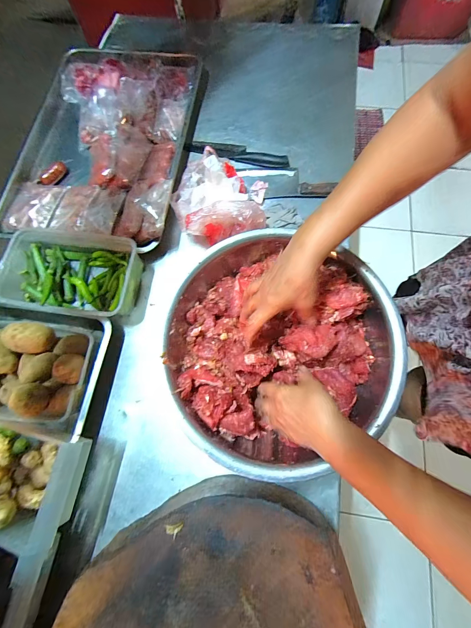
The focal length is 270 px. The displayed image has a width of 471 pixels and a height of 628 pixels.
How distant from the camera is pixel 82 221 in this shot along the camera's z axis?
0.588 m

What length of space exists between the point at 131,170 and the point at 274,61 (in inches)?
20.61

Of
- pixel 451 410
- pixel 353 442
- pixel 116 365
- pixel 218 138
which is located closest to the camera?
pixel 353 442

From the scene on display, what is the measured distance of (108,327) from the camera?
0.557m

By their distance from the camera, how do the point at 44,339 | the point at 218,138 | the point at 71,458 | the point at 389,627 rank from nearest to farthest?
the point at 71,458, the point at 44,339, the point at 218,138, the point at 389,627

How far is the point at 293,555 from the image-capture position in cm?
38.8

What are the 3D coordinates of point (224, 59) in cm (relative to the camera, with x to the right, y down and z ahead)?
(-3.1, -72.2, 70.8)

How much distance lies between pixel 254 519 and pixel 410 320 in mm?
429

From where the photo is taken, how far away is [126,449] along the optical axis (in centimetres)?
53.2

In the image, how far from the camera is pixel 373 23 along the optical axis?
4.907 ft

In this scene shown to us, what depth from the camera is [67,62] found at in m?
0.695

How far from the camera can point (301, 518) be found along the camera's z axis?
0.395 m

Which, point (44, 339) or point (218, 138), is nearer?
point (44, 339)

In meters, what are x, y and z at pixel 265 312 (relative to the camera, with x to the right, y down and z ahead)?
(0.043, -0.005, 0.384)

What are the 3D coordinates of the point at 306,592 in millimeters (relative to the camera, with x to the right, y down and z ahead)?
(92, 347, 377)

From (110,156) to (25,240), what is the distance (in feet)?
0.838

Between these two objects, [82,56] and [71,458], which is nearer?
[71,458]

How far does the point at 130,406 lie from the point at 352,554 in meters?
1.131

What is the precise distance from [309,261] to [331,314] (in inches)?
5.21

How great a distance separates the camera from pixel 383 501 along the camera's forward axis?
0.270m

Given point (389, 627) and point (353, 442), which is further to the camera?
point (389, 627)

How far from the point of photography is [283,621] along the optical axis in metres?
0.375
